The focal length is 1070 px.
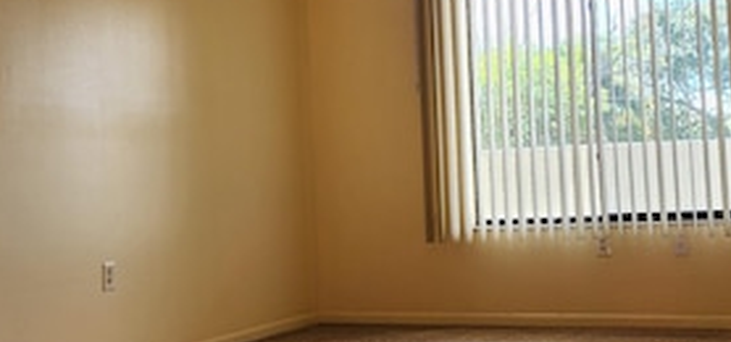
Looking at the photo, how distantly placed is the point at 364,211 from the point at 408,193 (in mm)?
285

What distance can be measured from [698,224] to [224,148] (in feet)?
7.32

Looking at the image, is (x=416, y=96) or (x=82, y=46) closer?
(x=82, y=46)

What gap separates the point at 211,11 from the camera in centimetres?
508

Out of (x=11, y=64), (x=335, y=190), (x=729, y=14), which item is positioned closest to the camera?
(x=11, y=64)

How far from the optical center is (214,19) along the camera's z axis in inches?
201

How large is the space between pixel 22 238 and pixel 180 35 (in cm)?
127

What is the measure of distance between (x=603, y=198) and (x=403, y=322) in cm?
124

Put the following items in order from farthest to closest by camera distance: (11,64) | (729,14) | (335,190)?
(335,190) > (729,14) > (11,64)

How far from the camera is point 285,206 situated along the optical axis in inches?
219

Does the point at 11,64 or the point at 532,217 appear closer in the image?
the point at 11,64

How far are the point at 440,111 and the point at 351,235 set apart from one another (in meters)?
0.85

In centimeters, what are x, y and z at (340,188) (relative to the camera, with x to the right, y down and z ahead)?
(-13, 9, 575)

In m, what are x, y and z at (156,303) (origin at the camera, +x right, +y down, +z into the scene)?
(-0.88, 0.56, 4.65)

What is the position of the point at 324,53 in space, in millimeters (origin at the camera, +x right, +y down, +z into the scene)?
(-217, -634, 5788)

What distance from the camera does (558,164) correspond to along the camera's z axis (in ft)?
16.8

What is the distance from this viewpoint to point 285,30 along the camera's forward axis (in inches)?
222

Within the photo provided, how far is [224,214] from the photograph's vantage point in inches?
201

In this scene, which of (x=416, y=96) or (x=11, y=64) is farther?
(x=416, y=96)

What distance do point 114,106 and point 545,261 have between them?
2.16 metres

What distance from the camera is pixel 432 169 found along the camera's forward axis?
5387 mm

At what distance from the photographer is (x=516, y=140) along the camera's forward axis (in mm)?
5242

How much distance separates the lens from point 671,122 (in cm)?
483
